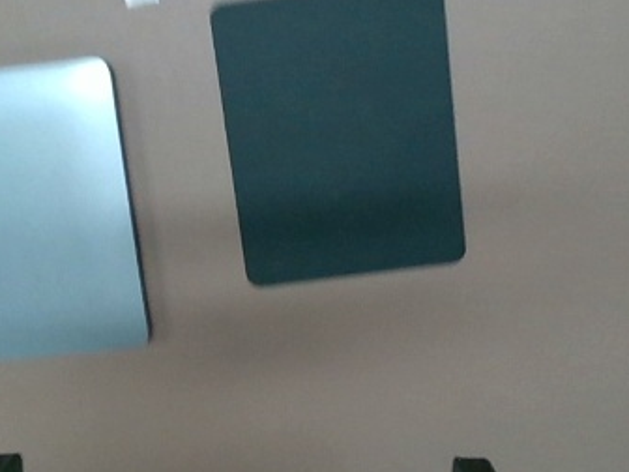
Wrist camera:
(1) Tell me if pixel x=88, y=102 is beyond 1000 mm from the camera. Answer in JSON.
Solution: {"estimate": false}
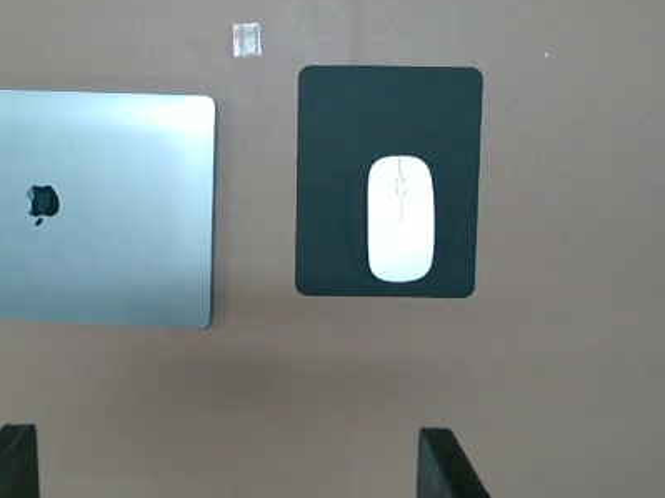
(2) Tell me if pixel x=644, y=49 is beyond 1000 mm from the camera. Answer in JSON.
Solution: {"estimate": false}
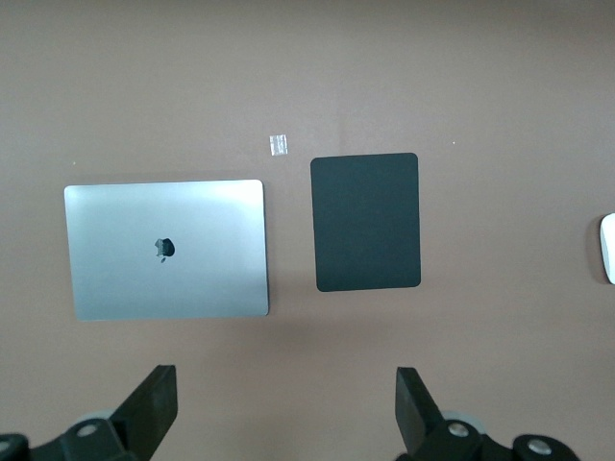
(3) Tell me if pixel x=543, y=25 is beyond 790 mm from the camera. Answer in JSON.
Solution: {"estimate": false}
